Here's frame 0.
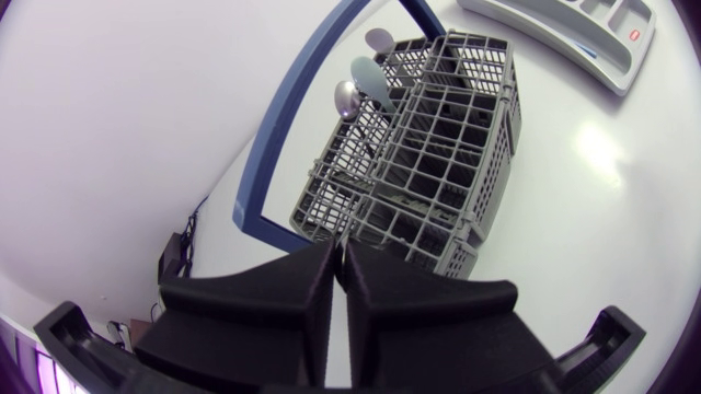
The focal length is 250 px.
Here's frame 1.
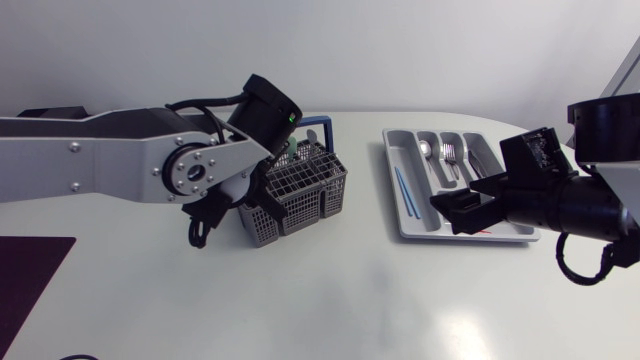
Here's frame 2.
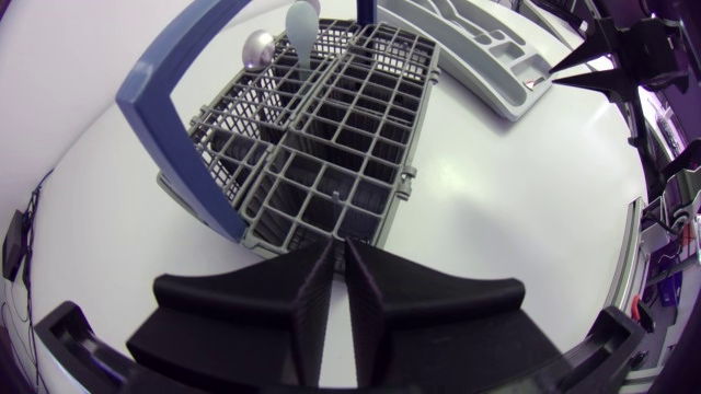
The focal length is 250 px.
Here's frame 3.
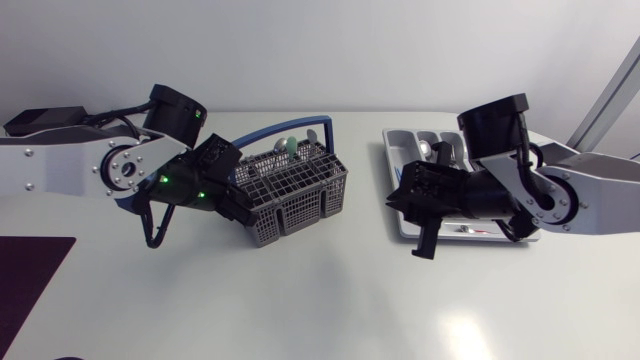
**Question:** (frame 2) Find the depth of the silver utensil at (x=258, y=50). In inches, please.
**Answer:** 7 inches from the camera.

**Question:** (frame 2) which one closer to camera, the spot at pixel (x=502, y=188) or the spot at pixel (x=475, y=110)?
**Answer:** Pretty sure it's the spot at pixel (x=502, y=188).

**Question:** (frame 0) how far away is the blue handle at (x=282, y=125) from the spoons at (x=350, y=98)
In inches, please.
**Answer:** About 5 inches.

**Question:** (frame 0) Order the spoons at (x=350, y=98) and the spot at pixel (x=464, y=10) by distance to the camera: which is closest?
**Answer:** The spoons at (x=350, y=98) is closer to the camera.

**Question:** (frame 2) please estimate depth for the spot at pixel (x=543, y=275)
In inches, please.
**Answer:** Roughly 8 inches from the viewpoint.

